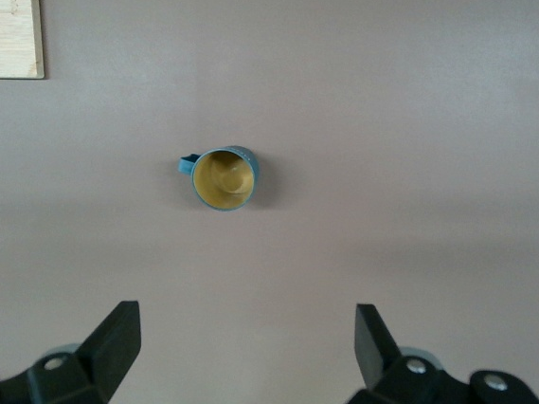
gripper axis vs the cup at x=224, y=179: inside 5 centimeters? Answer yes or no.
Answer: No
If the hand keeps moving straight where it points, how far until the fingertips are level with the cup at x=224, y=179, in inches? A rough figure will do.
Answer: 16 inches
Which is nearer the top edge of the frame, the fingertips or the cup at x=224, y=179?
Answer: The cup at x=224, y=179
